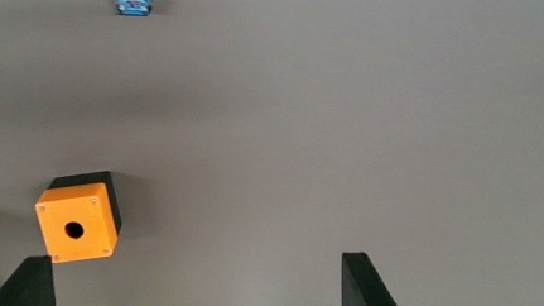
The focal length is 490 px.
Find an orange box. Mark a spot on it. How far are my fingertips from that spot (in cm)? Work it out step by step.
Where the fingertips would meet: pixel (198, 261), depth ≈ 16.4 cm
Orange box: pixel (78, 220), depth ≈ 54.9 cm
Ahead = object depth − fingertip depth = 54.9 − 16.4 = 38.5 cm
Right of the fingertips ≈ -16.0 cm
Down from the fingertips ≈ 9.5 cm
Total distance = √(ahead² + right² + down²) = √(38.5² + (-16.0)² + 9.5²) = 42.8 cm
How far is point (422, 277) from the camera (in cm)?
65.2
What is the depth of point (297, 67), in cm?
56.9
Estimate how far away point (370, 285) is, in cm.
12.6
